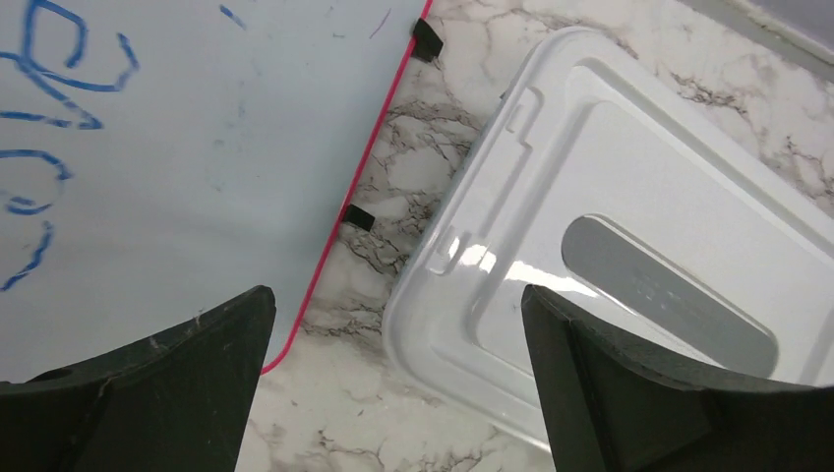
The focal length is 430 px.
- If we only count the gripper's forward direction, how far is the blue scribble at [44, 118] from the fingertips? [millimeters] Tell me briefly.
- About 63 millimeters, forward only.
- Which way, and how far, should the hand shift sideways to be centered on the blue scribble at [44, 118]? [millimeters] Tell me briefly.
- Maybe 140 millimeters left.
